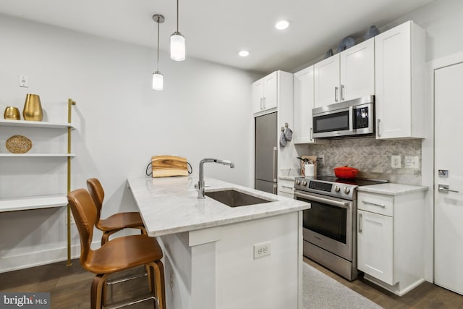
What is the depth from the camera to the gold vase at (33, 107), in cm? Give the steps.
Opposite edges: (32, 93), (32, 121)
True size across the view ≈ 29.0 cm
Apparent size = 121 - 93 = 28 px
Focal length ≈ 220 px
Depth = focal length · true size / apparent size = 220 · 29.0 / 28 = 227.9 cm
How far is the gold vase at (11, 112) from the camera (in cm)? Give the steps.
Opposite edges: (3, 114), (20, 114)
True size across the view ≈ 16.8 cm
Apparent size = 20 - 3 = 17 px
Depth = focal length · true size / apparent size = 220 · 16.8 / 17 = 217.4 cm
